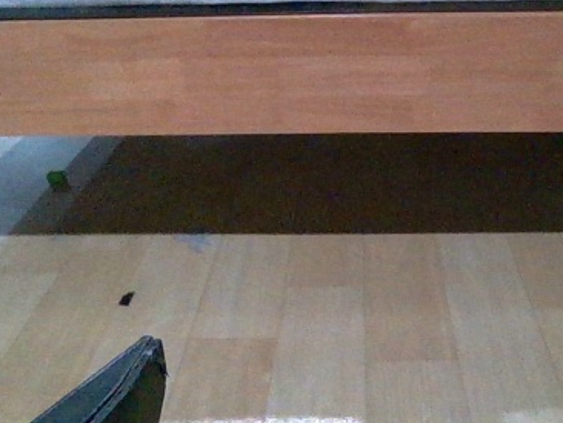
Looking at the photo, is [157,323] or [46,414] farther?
[157,323]

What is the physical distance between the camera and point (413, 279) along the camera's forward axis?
1.016 meters

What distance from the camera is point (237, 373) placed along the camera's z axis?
869mm

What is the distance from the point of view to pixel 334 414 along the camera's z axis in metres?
0.786

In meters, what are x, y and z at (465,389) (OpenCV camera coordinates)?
(0.247, 0.241, 0.800)

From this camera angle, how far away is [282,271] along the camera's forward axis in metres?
1.062

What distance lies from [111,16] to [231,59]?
0.562 feet

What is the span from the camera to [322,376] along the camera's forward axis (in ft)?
2.786

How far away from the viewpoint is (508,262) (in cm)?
102.9

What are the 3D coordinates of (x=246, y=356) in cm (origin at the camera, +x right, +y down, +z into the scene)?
(-4.9, 21.0, 89.8)

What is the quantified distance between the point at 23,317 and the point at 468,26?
0.802 m

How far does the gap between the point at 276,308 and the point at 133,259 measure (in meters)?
0.298

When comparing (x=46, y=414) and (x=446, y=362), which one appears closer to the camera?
(x=46, y=414)

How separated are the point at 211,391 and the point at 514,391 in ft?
1.340

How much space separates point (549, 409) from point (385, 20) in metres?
0.555

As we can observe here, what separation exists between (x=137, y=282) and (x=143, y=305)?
65 mm

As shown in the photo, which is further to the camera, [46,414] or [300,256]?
[300,256]

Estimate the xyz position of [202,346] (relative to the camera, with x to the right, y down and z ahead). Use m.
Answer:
(-0.115, 0.200, 0.922)

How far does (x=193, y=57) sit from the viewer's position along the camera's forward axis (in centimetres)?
85.9

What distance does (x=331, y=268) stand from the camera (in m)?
1.059

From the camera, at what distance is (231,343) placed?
92.0 cm
